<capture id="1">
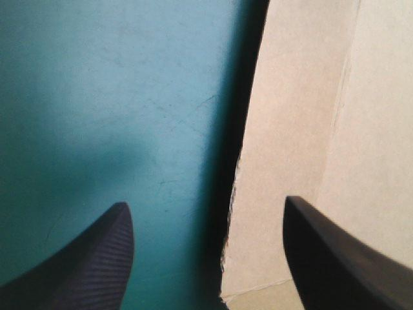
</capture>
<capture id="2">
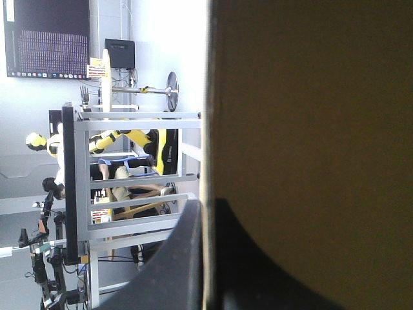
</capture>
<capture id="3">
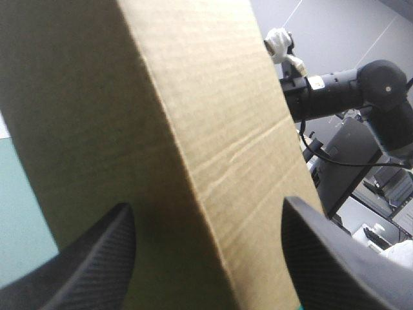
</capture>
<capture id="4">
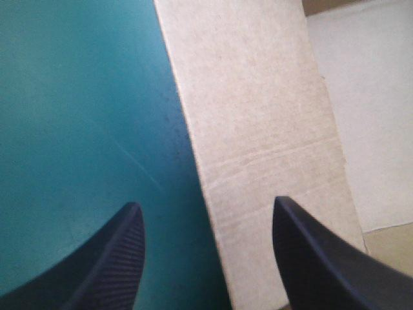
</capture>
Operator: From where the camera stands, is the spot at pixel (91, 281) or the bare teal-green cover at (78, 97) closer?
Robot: The spot at pixel (91, 281), by the look of it.
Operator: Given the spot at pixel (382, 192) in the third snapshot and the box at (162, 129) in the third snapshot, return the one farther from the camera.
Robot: I think the spot at pixel (382, 192) in the third snapshot.
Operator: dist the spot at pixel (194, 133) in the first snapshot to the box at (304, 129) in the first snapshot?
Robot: Straight line: 9.1cm.
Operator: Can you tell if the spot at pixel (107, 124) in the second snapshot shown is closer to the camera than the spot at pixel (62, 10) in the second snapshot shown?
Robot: yes
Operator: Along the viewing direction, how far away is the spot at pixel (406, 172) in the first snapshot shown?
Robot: Looks like 31.9cm.
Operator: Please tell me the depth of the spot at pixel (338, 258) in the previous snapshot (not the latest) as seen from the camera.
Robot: Close to 7.6cm.
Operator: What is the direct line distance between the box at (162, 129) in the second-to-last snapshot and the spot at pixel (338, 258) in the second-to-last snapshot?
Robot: Looks like 6.6cm.
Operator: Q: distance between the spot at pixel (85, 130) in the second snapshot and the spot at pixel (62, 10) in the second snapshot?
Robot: My estimate is 430.7cm.
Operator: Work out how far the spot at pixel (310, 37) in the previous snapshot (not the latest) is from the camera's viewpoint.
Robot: About 286.7cm from the camera.
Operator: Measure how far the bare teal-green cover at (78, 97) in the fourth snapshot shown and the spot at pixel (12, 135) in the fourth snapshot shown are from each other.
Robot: Straight line: 6.5cm.
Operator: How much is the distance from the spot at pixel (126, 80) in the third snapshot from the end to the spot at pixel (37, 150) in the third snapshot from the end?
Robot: Estimated: 245.8cm.
